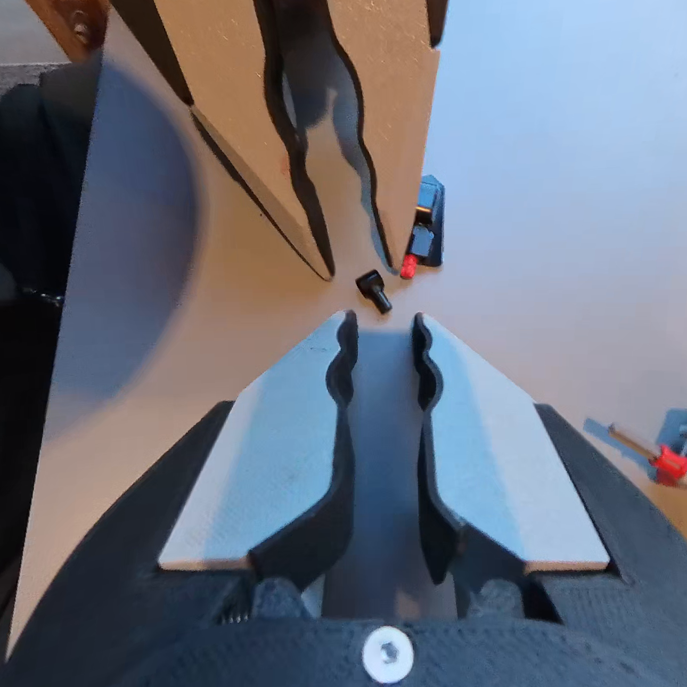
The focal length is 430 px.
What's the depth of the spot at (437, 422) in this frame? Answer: 89 mm
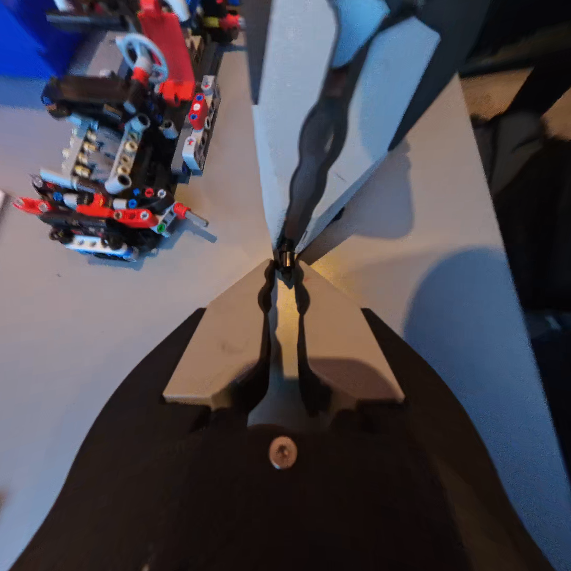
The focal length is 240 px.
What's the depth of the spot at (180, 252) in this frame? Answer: 162 mm
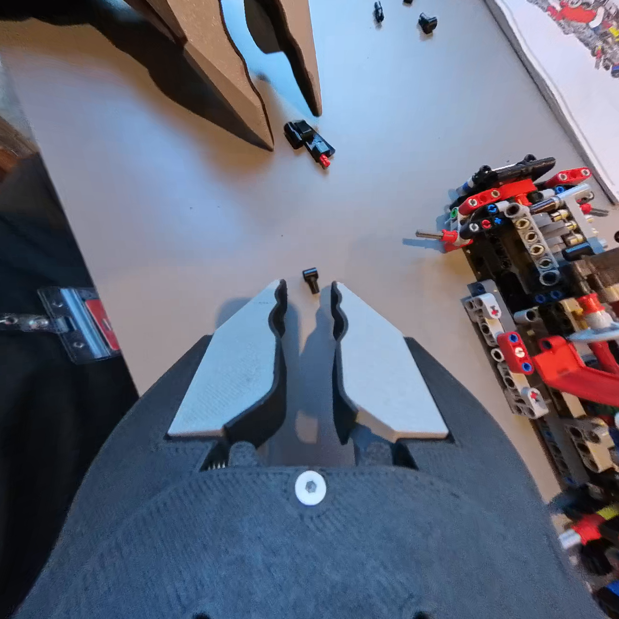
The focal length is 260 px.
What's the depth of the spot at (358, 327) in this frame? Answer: 99 mm
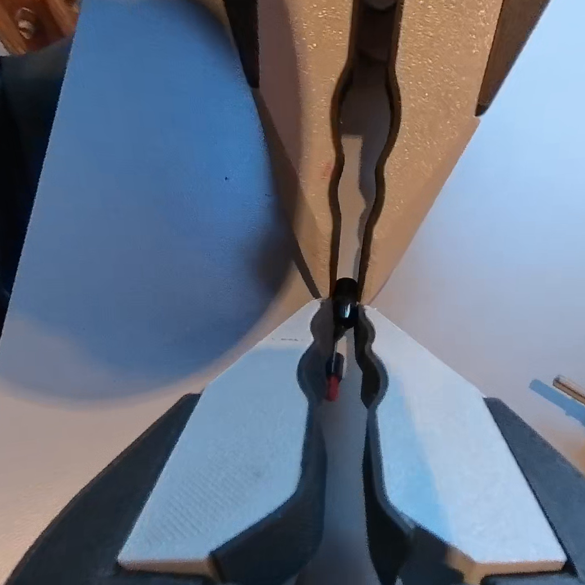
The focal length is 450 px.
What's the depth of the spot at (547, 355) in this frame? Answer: 155 mm
